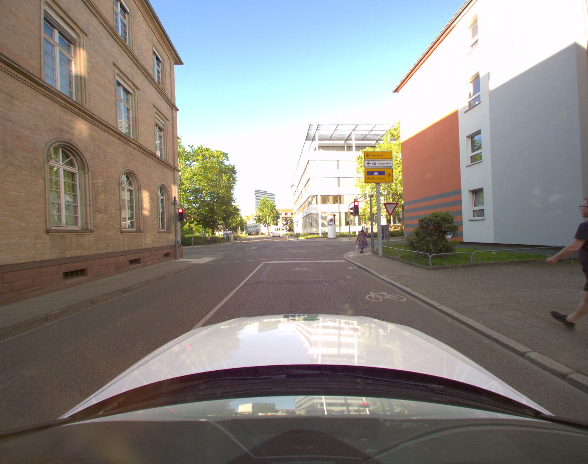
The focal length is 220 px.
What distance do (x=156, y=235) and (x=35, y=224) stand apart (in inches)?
249

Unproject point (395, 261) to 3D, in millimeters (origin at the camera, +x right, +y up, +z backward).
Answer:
(4237, -1327, -9535)

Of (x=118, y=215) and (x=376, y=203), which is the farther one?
(x=376, y=203)

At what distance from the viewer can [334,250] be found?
1696cm

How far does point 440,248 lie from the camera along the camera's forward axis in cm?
860

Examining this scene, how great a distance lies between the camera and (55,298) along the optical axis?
5.65 metres

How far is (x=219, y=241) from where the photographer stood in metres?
38.0

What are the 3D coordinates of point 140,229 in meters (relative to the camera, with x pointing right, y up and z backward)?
(-7.72, 0.06, -10.78)

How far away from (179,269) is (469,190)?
588 inches

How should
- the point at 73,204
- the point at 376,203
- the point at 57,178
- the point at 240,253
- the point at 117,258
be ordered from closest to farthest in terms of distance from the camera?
the point at 57,178, the point at 73,204, the point at 117,258, the point at 240,253, the point at 376,203

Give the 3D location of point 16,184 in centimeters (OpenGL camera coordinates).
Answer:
(-721, 118, -564)

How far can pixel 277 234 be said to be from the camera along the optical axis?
63059mm

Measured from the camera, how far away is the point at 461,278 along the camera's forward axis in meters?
6.11

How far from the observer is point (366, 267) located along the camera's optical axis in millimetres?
8772

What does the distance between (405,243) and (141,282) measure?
38.4 feet

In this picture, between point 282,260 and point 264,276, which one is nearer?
point 264,276

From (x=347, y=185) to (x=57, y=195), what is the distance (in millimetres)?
45787

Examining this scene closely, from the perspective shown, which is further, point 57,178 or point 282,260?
point 282,260

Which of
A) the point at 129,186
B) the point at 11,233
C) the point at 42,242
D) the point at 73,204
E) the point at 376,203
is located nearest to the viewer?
the point at 11,233

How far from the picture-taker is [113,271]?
8.77m

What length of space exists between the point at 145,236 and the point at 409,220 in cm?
1700

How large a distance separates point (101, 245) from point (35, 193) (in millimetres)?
2728

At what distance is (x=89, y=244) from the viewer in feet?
25.5
